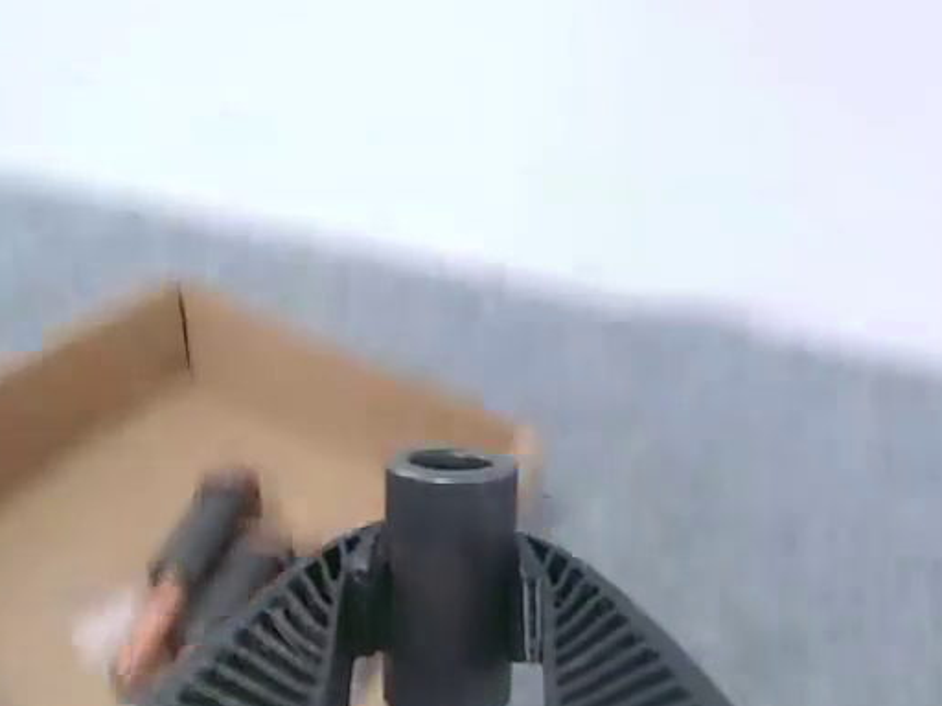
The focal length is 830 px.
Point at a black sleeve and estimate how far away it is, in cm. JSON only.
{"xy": [449, 583], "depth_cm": 11.6}
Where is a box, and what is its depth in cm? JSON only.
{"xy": [45, 418], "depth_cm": 28.0}
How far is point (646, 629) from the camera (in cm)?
9.8
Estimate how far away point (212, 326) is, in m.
0.325
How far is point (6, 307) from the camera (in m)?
0.366
